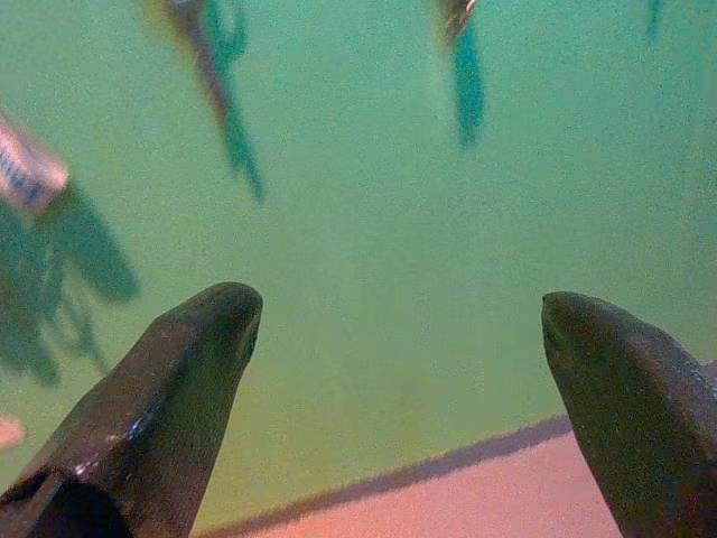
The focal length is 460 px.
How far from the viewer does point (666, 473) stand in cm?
6.3

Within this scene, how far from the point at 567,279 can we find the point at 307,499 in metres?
0.191

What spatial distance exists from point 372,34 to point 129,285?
0.134 metres

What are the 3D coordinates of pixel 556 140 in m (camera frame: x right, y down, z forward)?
(0.086, -0.057, 0.202)

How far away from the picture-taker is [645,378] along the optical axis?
6.7 centimetres

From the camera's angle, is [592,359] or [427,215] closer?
[592,359]

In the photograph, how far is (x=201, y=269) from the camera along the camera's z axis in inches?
7.34

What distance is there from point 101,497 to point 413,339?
185 millimetres

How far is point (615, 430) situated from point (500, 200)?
14.7 cm

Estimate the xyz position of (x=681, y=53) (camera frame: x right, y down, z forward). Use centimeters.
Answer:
(13.9, -9.4, 19.9)

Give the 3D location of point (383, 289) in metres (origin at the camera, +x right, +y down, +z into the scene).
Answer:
(0.010, 0.010, 0.213)

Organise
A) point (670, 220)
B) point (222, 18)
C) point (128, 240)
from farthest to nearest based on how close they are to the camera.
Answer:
point (670, 220) > point (128, 240) > point (222, 18)

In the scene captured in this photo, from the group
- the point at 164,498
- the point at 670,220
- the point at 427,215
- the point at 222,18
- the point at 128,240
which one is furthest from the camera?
the point at 670,220

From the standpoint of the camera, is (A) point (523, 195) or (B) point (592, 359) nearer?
(B) point (592, 359)

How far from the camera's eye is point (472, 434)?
27.4cm

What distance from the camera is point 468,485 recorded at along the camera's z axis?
301mm

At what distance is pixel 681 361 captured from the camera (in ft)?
0.222

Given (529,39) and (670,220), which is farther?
(670,220)

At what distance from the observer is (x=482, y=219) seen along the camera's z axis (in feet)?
0.688

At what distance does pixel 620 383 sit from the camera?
73 millimetres

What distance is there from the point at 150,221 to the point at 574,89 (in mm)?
182

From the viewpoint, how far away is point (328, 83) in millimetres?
169

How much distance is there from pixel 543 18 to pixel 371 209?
0.330ft
